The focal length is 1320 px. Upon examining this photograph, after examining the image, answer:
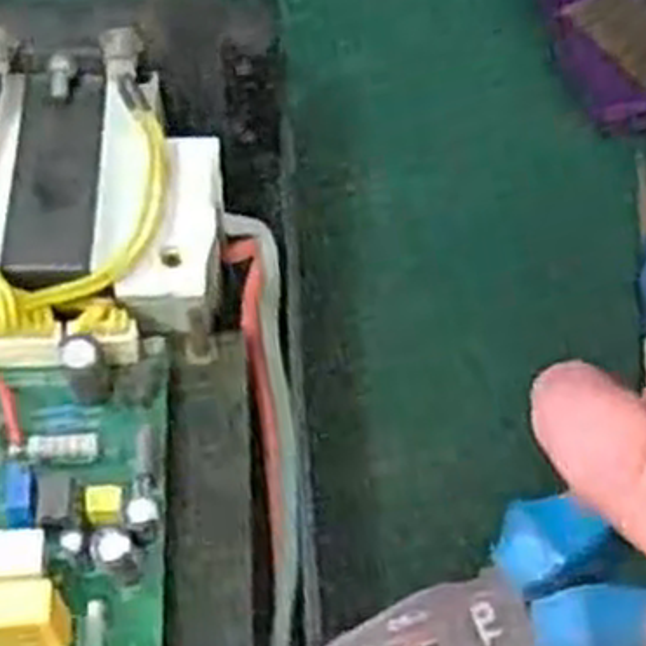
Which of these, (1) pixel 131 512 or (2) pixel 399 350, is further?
(2) pixel 399 350

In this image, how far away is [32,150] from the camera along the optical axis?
0.307 meters

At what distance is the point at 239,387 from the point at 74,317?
0.135 ft

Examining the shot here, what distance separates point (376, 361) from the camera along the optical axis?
0.382 meters

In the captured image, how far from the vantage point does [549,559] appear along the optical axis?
0.785 feet

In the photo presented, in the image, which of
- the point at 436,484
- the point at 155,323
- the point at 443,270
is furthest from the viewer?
the point at 443,270

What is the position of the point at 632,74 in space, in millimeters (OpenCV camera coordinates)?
(105, -85, 452)

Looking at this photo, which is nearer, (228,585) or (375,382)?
(228,585)

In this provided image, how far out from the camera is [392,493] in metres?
0.352

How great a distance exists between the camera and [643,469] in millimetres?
223

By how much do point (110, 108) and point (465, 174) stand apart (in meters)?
0.151

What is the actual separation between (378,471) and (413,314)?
0.057 meters

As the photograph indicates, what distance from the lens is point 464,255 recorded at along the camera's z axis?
0.408 m

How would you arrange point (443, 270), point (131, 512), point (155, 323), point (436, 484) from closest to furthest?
point (131, 512) → point (155, 323) → point (436, 484) → point (443, 270)

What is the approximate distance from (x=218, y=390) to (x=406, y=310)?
0.109 meters

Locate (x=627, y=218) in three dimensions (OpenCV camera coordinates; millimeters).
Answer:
(95, -33, 421)

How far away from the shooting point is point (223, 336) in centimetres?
30.5

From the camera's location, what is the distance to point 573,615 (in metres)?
0.234

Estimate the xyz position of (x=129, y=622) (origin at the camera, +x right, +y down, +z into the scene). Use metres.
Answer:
(-0.038, 0.058, 0.260)

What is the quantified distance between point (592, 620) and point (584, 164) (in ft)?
0.751

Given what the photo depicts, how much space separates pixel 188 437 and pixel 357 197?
14.7 centimetres

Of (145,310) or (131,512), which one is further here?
(145,310)

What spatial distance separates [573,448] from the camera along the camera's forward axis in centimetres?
23.7
